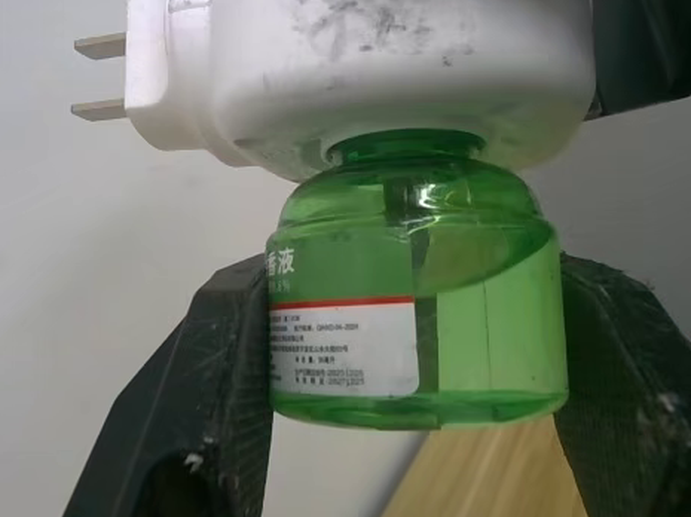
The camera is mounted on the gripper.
Input: What's the straight distance from point x=660, y=504 over to point x=427, y=351, in cm? A rough figure will do. Tell me briefly.
Output: Close to 3 cm.
Input: Not the pixel distance, the real one: how far is point x=587, y=369 from point x=164, y=75, in cm? A rough figure will do. Tell me briefly.
Output: I get 7 cm.
Input: Tell me the distance from the viewpoint to point x=660, y=504. In cm, please. A rough figure will do. Tell me briefly.
Output: 6 cm from the camera.
Input: Depth estimate for point x=488, y=109, please. In cm, please. A rough figure will do. Tell me briefly.
Output: Close to 7 cm.
Input: From this vantage point, how far off is point x=587, y=369, in cm? A rough figure will do. Tell me briefly.
Output: Estimated at 7 cm.
Input: How much distance separates the camera from point x=164, y=75, in cm? A rough figure will do. Tell me briefly.
Output: Looks like 9 cm.
